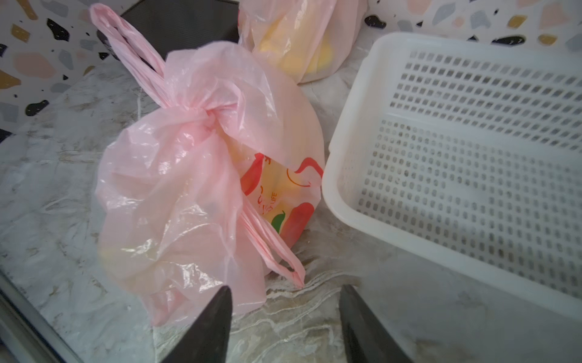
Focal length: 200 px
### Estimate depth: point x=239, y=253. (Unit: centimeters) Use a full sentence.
Relative to the camera, point x=239, y=253 sits at a depth of 16.5 centimeters.

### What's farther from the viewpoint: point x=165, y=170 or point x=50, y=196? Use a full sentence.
From the camera's viewpoint, the farther of point x=165, y=170 and point x=50, y=196 is point x=50, y=196.

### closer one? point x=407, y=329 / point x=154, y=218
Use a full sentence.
In the depth comparison of point x=407, y=329 and point x=154, y=218, the closer one is point x=154, y=218.

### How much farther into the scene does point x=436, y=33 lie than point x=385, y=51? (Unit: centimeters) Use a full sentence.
Relative to point x=385, y=51, point x=436, y=33 is further back by 15.6 centimeters.

